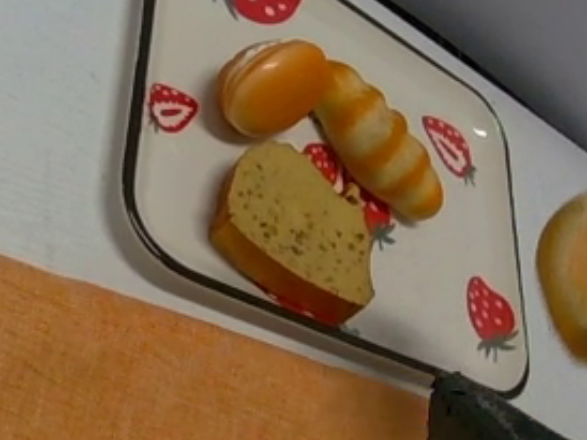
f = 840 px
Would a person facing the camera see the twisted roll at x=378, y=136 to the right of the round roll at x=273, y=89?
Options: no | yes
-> no
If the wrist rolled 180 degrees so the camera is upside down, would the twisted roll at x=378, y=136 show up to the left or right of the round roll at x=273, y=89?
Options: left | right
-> left
